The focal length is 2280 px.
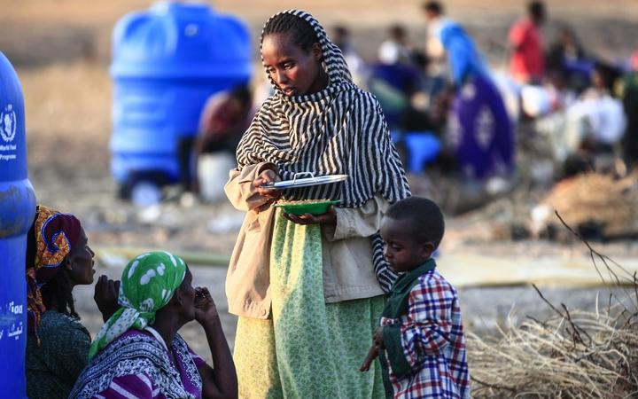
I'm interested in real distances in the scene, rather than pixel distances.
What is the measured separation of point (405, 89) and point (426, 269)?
20165 mm

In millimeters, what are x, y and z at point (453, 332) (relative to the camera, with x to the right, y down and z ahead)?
(402, 397, 6836)

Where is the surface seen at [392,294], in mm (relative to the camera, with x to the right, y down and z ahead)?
(225, 290, 6949)

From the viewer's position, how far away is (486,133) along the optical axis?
23781mm

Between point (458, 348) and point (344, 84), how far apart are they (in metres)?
1.34

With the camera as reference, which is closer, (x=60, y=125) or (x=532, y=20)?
(x=532, y=20)

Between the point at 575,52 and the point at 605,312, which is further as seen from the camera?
the point at 575,52

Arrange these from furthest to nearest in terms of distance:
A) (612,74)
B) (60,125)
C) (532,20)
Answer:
(60,125), (532,20), (612,74)

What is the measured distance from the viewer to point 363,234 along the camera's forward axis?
25.7ft

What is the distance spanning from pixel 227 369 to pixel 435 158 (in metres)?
16.2

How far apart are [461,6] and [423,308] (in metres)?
64.2

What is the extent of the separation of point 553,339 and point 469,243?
1105 centimetres

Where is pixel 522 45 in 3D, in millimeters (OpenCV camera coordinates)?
(2825, -2136, 31719)

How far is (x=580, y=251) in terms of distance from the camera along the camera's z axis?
19266 mm

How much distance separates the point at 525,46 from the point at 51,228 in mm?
24697

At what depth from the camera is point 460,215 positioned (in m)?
23.6

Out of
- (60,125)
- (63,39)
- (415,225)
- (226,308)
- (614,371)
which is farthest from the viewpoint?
(63,39)

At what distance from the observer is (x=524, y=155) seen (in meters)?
25.7

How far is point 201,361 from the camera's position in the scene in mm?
7648

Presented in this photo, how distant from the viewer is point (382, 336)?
6766 mm

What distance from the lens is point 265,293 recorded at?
316 inches

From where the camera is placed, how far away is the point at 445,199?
932 inches

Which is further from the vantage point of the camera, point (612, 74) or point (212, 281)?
point (612, 74)
